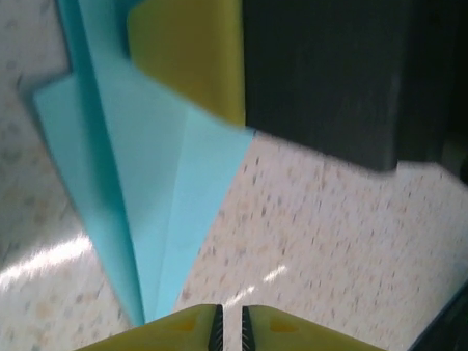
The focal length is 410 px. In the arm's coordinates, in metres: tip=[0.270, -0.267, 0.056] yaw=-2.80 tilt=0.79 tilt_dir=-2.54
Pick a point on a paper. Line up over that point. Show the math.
Paper: at (147, 164)
Spot straight below the gripper: (127, 253)
Gap right in the image ≈ 0.009 m
Gap up in the image ≈ 0.028 m
Image right, in the arm's axes = (cos(yaw), sin(yaw)) = (cos(-2.80), sin(-2.80)) = (-0.942, -0.335)
Image up, in the arm's axes = (-sin(yaw), cos(yaw)) = (0.335, -0.942)
Move = gap right × image right + gap up × image up = 0.009 × (-0.942, -0.335) + 0.028 × (0.335, -0.942) = (0.001, -0.029) m
Goal = tip + move = (0.270, -0.267) + (0.001, -0.029) = (0.271, -0.296) m
Distance to move = √(0.001² + (-0.029)²) = 0.029 m
Lined up already (within 0.02 m)? 0.029 ≥ 0.02, so no
